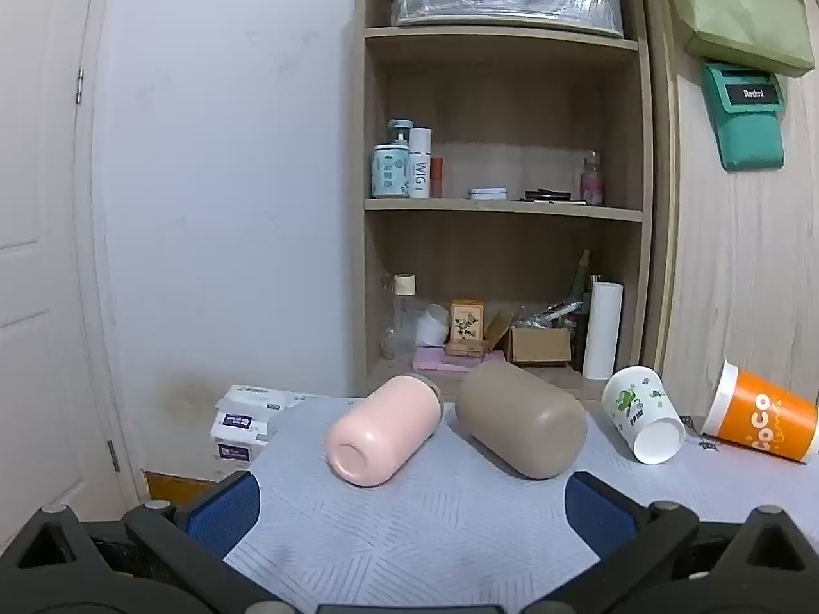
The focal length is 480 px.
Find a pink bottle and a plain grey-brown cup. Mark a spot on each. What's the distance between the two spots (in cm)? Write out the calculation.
Pink bottle: pixel (385, 429), depth ≈ 36.7 cm
Plain grey-brown cup: pixel (527, 420), depth ≈ 36.4 cm
Offset in the image plane ≈ 11.1 cm
Depth offset = 36.7 − 36.4 = 0.3 cm
Distance = √(offset in the image plane² + depth offset²) = √(11.1² + 0.3²) = 11.1 cm
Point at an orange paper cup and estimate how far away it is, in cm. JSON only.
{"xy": [759, 415], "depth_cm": 37.7}
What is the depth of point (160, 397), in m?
1.31
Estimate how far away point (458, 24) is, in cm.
63.2
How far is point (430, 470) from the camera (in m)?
0.40
